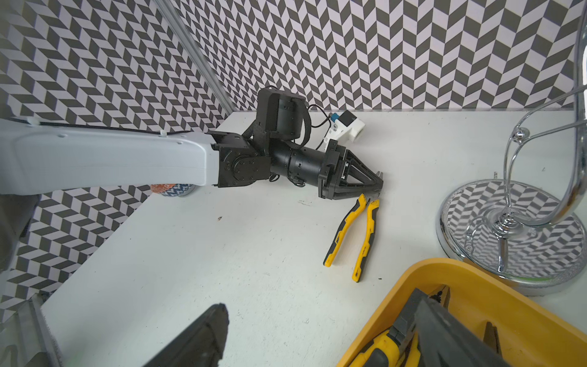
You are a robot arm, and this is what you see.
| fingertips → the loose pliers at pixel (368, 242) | 8.7 inches |
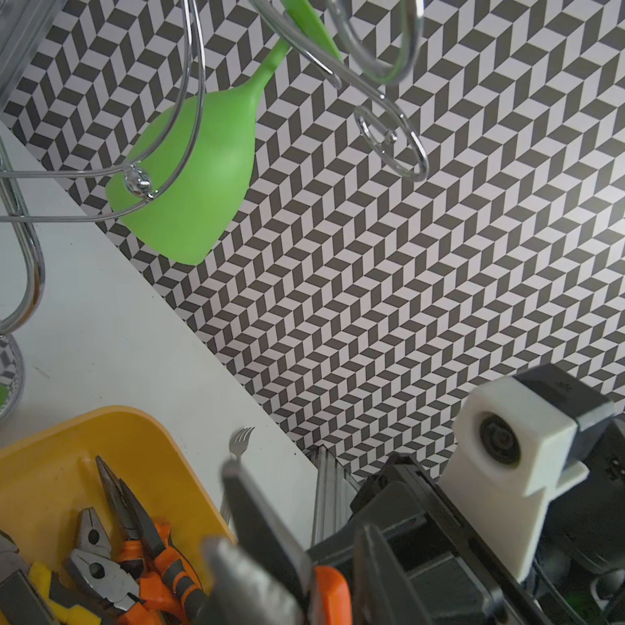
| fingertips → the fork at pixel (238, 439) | 16.2 inches |
